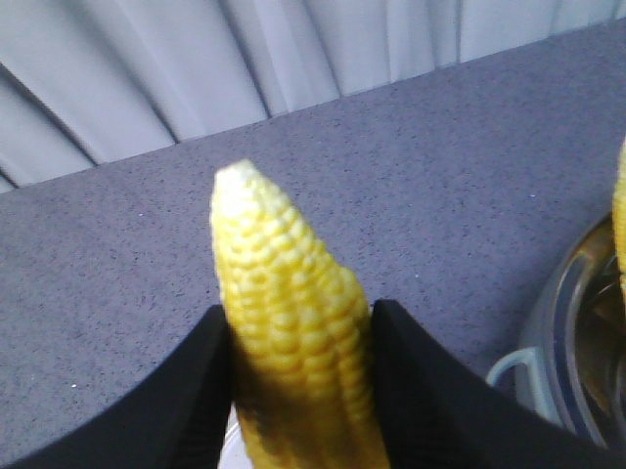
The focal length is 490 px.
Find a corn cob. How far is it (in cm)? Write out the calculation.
Position in the image: (296, 308)
Edges: (230, 326), (368, 306)
Apparent span = sqrt((368 - 230)^2 + (326 - 306)^2) = 139 px
Real span: about 3.3 cm
Distance from the camera = focal length * real span / apparent span = 490 * 3.3 / 139 = 11.6 cm
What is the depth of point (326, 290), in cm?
10.9
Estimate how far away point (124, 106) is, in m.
0.575
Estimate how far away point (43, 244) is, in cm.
60.8
